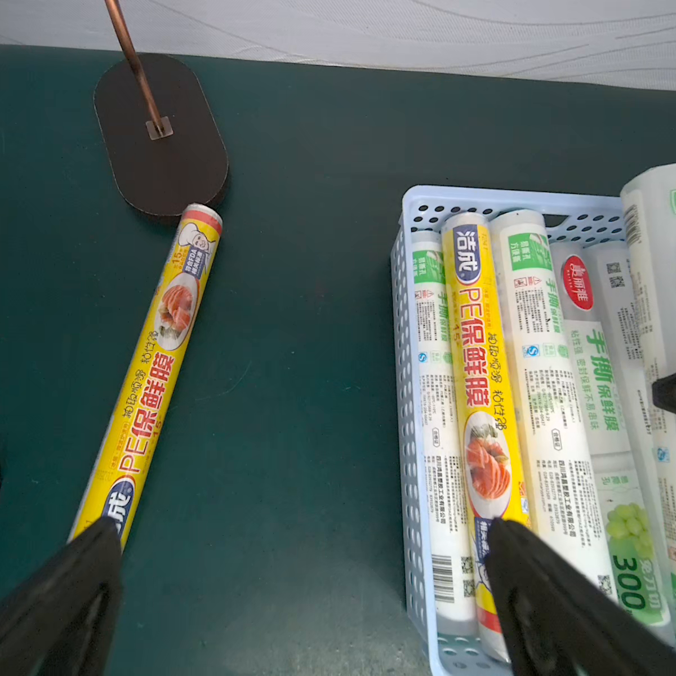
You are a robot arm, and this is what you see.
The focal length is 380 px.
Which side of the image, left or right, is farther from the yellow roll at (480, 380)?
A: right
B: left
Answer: B
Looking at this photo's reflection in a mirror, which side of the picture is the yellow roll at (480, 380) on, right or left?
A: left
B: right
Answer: A
